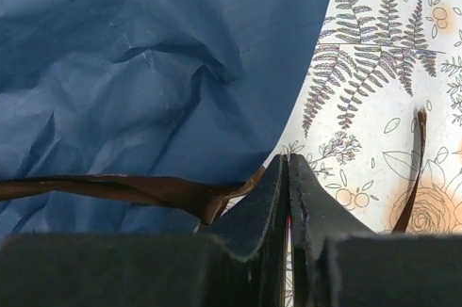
With the gripper as reference, the crinkled blue paper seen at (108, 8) sits to the left.
The forward distance from the fingertips along the gripper's pointing direction to the crinkled blue paper is 3.0 centimeters.
